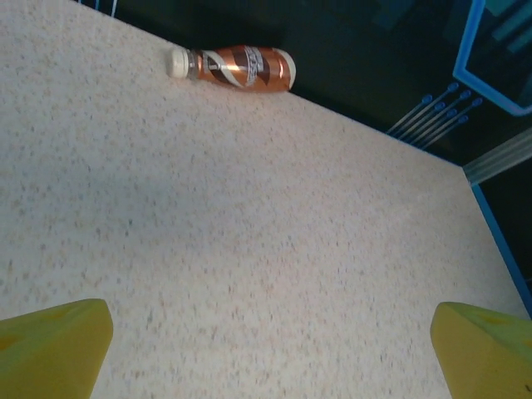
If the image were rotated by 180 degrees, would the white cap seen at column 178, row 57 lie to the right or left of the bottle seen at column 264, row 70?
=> Right
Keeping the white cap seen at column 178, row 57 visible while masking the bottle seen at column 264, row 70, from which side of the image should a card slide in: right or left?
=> Right
